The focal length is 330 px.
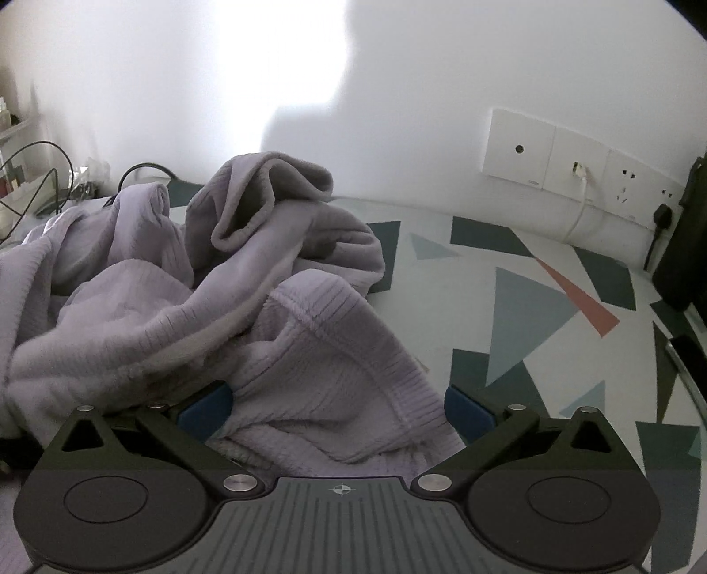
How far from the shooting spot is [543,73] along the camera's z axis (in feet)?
0.835

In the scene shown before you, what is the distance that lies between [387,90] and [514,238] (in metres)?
0.239

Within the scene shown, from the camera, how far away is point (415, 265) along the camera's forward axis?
32.4 centimetres

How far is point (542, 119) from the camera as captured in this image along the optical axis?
0.293 m

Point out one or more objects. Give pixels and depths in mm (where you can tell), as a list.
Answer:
- white wall socket panel (574, 163): 310 mm
- pale lilac fleece garment (212, 318)

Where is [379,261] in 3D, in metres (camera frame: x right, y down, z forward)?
(0.035, -0.040, 0.273)

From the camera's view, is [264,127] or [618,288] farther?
[264,127]

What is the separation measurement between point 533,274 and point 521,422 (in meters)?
0.301

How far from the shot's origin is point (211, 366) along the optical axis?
117 millimetres

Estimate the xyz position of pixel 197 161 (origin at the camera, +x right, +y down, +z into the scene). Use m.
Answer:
(-0.219, -0.233, 0.455)

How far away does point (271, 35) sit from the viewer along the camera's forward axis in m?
0.308

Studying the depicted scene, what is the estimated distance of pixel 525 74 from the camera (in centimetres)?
26.5

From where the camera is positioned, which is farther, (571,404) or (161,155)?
(161,155)

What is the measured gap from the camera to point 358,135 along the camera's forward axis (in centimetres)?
37.7

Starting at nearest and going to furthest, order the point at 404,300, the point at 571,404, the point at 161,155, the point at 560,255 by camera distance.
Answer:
the point at 571,404, the point at 404,300, the point at 560,255, the point at 161,155

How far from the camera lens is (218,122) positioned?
0.404m

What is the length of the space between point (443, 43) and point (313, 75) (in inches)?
6.39

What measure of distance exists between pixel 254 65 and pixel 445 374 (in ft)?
1.395
